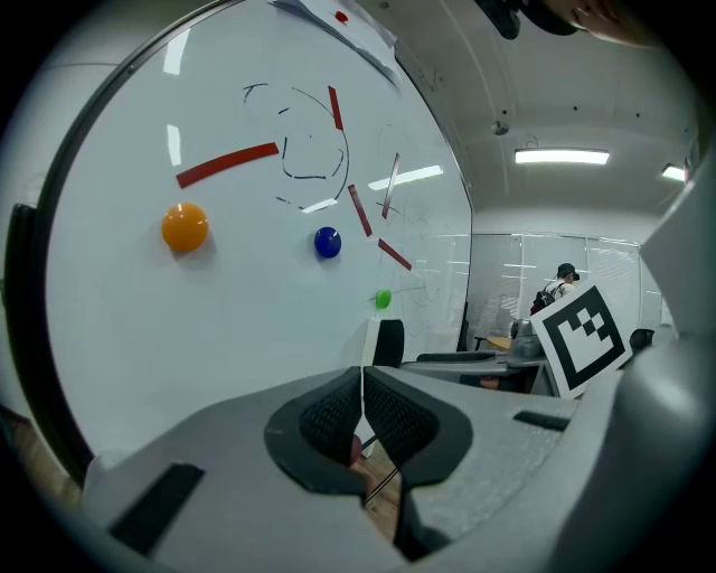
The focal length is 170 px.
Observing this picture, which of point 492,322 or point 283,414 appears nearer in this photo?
point 283,414

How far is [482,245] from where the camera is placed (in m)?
2.489

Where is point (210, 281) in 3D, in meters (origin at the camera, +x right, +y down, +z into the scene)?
(-0.101, -0.002, 0.094)

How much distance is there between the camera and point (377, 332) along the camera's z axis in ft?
0.743

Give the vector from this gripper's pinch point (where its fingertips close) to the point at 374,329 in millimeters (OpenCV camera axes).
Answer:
(13, 8, 116)

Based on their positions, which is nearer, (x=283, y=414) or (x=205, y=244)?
(x=283, y=414)

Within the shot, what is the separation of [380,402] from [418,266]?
0.283 meters

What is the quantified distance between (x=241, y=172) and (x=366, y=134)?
17.7 cm

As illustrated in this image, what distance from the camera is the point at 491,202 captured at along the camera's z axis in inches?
95.36

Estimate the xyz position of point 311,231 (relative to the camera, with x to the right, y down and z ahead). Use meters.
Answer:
(-0.043, -0.050, 0.148)

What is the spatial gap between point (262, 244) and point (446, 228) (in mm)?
500

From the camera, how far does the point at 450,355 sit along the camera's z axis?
0.180 meters

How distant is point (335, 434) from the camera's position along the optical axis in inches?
2.80

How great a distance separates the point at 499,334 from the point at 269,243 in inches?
124.96

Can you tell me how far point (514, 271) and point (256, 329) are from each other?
3268mm

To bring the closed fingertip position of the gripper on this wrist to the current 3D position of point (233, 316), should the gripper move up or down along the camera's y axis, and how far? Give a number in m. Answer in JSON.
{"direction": "up", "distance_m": 0.030}

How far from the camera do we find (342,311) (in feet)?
0.614

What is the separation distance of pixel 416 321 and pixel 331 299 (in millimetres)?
238

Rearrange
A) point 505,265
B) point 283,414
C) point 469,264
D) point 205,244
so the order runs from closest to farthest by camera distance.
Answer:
point 283,414 → point 205,244 → point 469,264 → point 505,265

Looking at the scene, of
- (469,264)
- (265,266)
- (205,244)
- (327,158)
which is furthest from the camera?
(469,264)

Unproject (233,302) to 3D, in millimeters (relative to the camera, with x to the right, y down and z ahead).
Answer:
(-91, 13, 106)

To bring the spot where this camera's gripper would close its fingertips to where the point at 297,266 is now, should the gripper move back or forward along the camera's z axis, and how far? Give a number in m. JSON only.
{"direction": "forward", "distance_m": 0.032}

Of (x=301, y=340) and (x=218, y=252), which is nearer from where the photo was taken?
(x=218, y=252)

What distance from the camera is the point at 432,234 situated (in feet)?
1.212

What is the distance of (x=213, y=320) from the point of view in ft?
0.315

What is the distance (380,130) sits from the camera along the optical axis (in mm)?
203

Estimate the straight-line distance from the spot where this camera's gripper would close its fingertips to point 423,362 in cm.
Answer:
7.3
